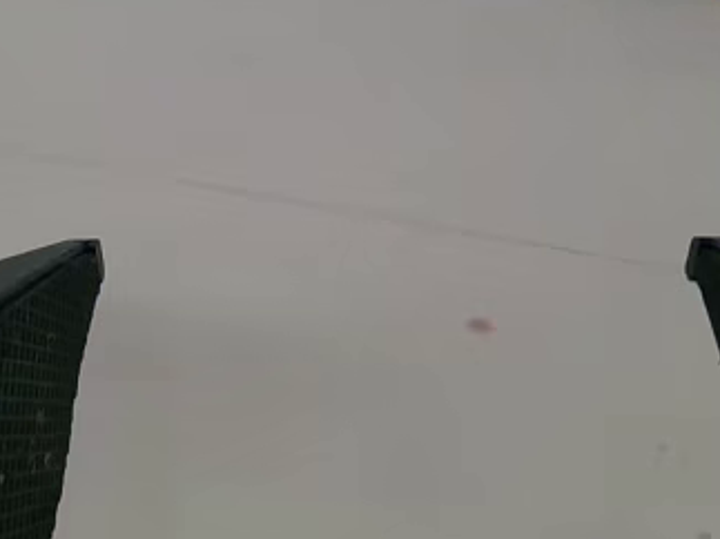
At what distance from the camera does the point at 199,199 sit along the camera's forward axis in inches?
12.43

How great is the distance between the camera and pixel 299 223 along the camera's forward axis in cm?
31.1

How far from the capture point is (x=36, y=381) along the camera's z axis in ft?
0.263

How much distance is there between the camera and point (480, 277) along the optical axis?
0.969 feet

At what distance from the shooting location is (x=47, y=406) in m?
0.083

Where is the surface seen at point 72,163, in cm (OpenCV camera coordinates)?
(-10.8, -4.0, 32.5)

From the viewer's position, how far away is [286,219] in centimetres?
31.1

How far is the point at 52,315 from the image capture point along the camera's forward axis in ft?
0.277

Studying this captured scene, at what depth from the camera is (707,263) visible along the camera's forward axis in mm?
102

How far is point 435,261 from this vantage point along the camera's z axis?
30.0cm
